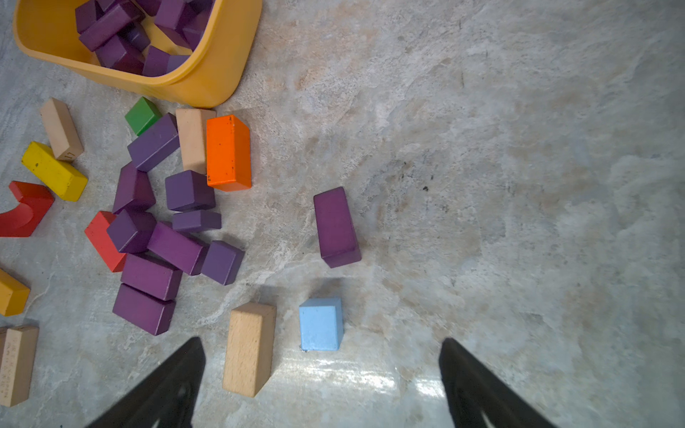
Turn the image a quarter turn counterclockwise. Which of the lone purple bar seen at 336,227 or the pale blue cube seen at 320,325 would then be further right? The pale blue cube
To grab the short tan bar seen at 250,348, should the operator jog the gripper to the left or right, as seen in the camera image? Left
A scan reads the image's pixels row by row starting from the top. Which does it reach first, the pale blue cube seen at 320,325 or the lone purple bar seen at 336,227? The lone purple bar
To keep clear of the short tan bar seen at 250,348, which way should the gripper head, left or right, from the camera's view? Right
